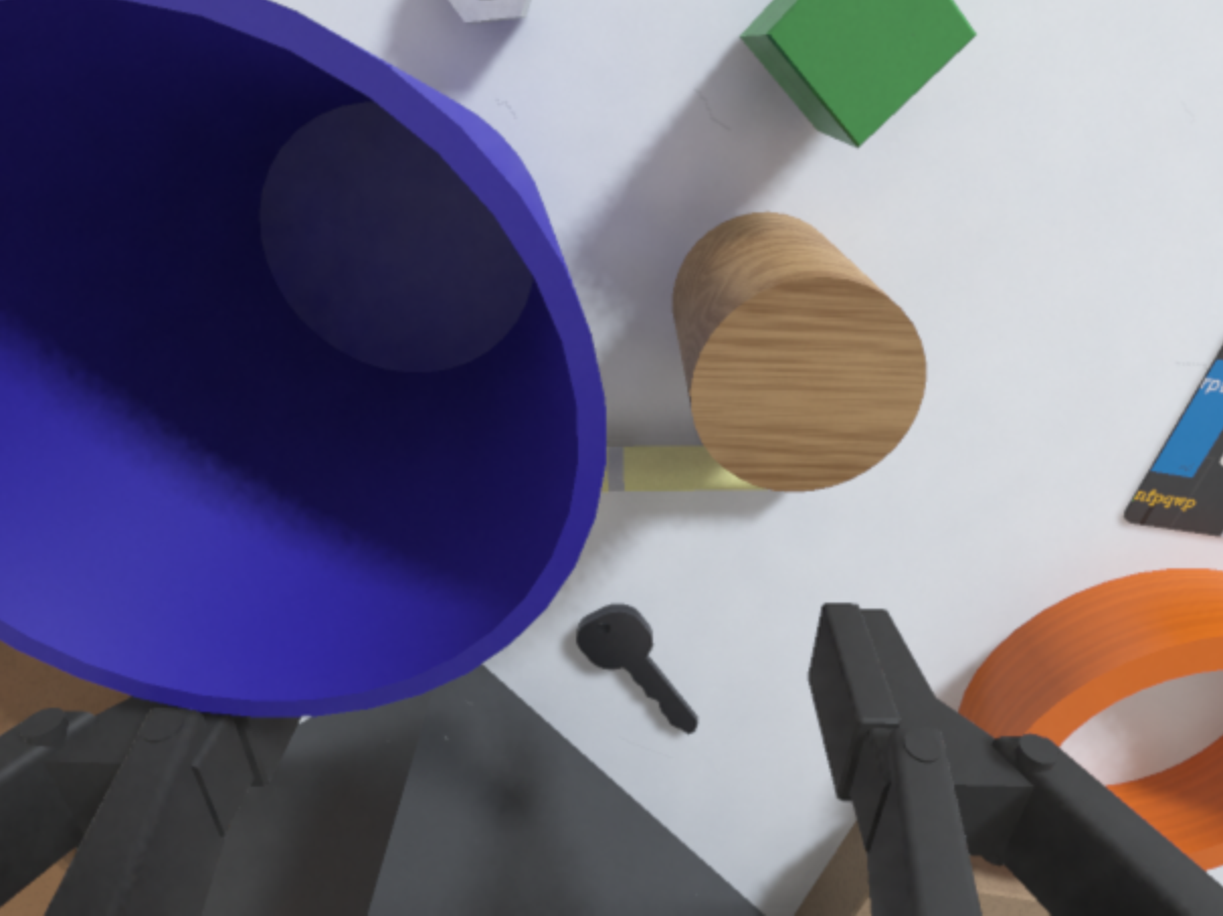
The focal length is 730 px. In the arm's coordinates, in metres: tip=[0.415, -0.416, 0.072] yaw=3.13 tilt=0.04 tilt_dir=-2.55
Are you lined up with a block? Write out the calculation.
Block: at (858, 35)
Where the gripper would land: (581, 490)
Offset right in the picture: about 0.042 m
Offset up in the picture: about 0.090 m
Picture right, in the arm's axes = (cos(yaw), sin(yaw)) = (cos(3.13), sin(3.13)) = (-1.000, 0.012)
Picture up, in the arm's axes = (-sin(yaw), cos(yaw)) = (-0.012, -1.000)
Move = offset right * picture right + offset up * picture up = 0.042 * (-1.000, 0.012) + 0.090 * (-0.012, -1.000) = (-0.043, -0.089) m
Target = tip + move = (0.415, -0.416) + (-0.043, -0.089) = (0.372, -0.505) m
Distance to move = sqrt((-0.043)^2 + (-0.089)^2) = 0.099 m
Lined up (within 0.02 m)? 0.099 >= 0.02, so no
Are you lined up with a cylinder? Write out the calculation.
Cylinder: at (793, 354)
Where the gripper would land: (581, 490)
Offset right in the picture: about 0.034 m
Offset up in the picture: about 0.047 m
Picture right, in the arm's axes = (cos(yaw), sin(yaw)) = (cos(3.13), sin(3.13)) = (-1.000, 0.012)
Picture up, in the arm's axes = (-sin(yaw), cos(yaw)) = (-0.012, -1.000)
Move = offset right * picture right + offset up * picture up = 0.034 * (-1.000, 0.012) + 0.047 * (-0.012, -1.000) = (-0.035, -0.047) m
Target = tip + move = (0.415, -0.416) + (-0.035, -0.047) = (0.380, -0.463) m
Distance to move = sqrt((-0.035)^2 + (-0.047)^2) = 0.059 m
Lined up (within 0.02 m)? 0.059 >= 0.02, so no
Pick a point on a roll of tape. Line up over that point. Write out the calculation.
Roll of tape: at (1143, 650)
Where the gripper would land: (581, 490)
Offset right in the picture: about 0.133 m
Offset up in the picture: about -0.035 m
Picture right, in the arm's axes = (cos(yaw), sin(yaw)) = (cos(3.13), sin(3.13)) = (-1.000, 0.012)
Picture up, in the arm's axes = (-sin(yaw), cos(yaw)) = (-0.012, -1.000)
Move = offset right * picture right + offset up * picture up = 0.133 * (-1.000, 0.012) + (-0.035) * (-0.012, -1.000) = (-0.133, 0.037) m
Target = tip + move = (0.415, -0.416) + (-0.133, 0.037) = (0.282, -0.379) m
Distance to move = sqrt((-0.133)^2 + 0.037^2) = 0.138 m
Lined up already (within 0.02 m)? 0.138 >= 0.02, so no
